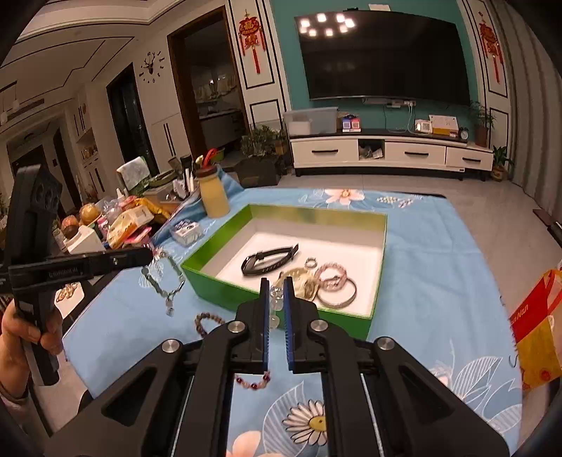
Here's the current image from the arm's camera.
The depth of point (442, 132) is 147.3 cm.
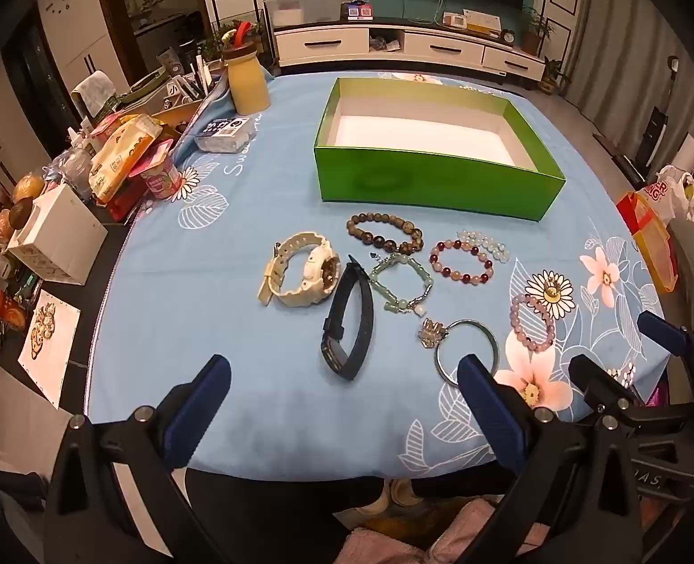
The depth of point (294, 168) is 33.0 cm.
